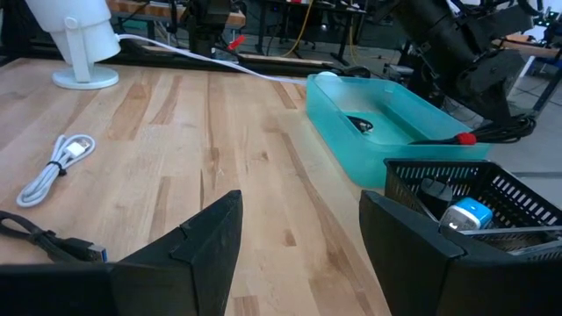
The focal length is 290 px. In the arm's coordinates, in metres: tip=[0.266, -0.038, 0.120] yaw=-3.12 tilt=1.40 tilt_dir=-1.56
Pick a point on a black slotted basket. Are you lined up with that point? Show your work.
Black slotted basket: pixel (528, 233)
Where the gripper would land if lowered straight down: below the image
Gap right in the image ~ 0.223 m
Gap up in the image ~ 0.100 m
Image right, in the arm's axes = (cos(yaw), sin(yaw)) = (cos(-3.12), sin(-3.12)) = (-1.000, -0.022)
Image up, in the arm's axes = (-sin(yaw), cos(yaw)) = (0.022, -1.000)
Move = gap right * image right + gap up * image up = 0.223 * (-1.000, -0.022) + 0.100 * (0.022, -1.000) = (-0.221, -0.105) m
Target = tip + move = (0.266, -0.038) + (-0.221, -0.105) = (0.045, -0.143) m
Distance to move = sqrt((-0.221)**2 + (-0.105)**2) = 0.245 m
Lined up (within 0.02 m)? 0.245 >= 0.02, so no
